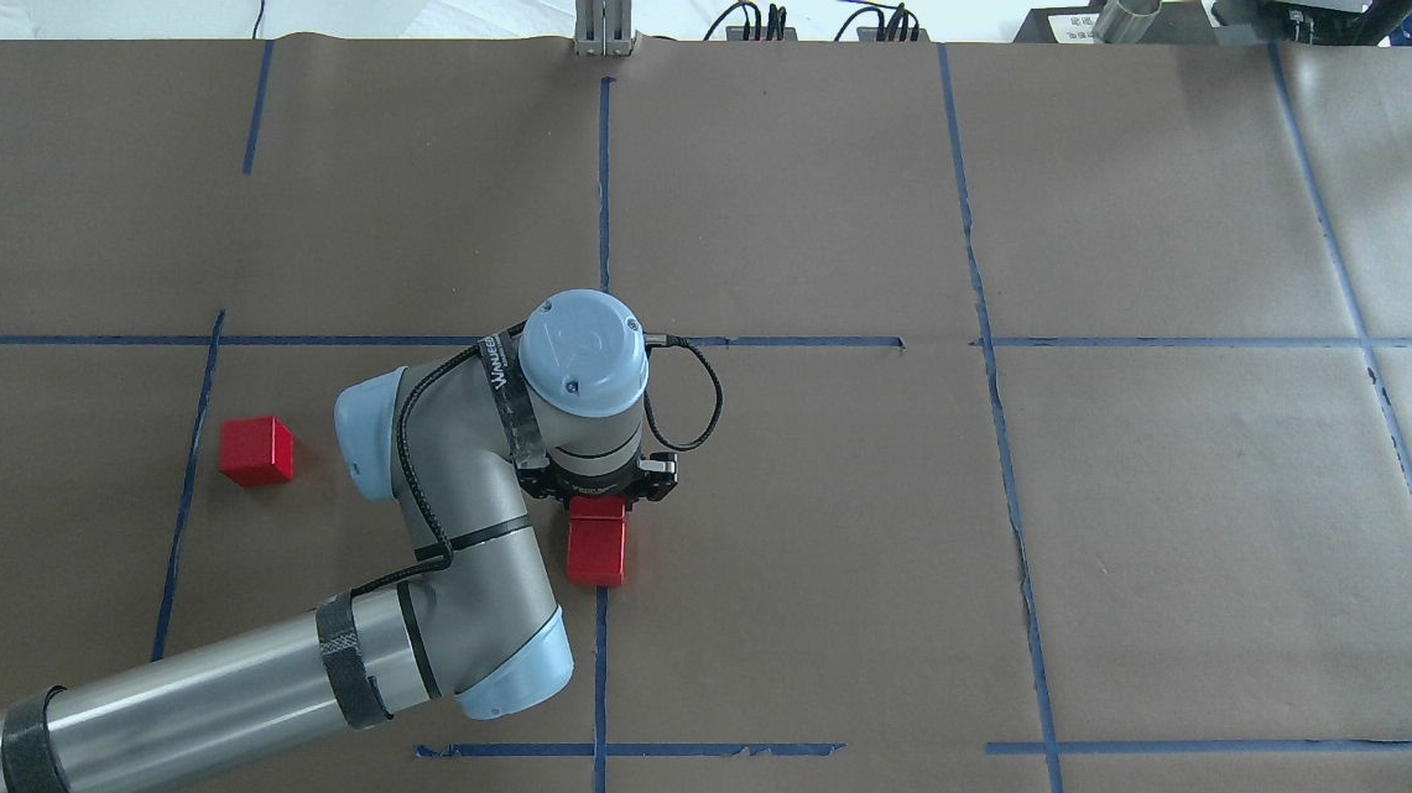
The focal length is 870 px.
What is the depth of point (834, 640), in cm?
79.1
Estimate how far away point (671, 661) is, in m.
0.78
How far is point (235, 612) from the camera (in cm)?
79.4
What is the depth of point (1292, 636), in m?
0.80
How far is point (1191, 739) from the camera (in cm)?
76.4
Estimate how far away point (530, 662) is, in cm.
51.6
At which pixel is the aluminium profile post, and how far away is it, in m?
(603, 27), 0.993 m
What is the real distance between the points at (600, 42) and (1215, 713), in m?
0.93
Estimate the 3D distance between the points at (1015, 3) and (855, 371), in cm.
69.3
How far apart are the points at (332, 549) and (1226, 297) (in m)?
0.96
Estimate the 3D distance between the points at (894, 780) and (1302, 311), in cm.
67.2
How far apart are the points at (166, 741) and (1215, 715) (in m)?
0.83
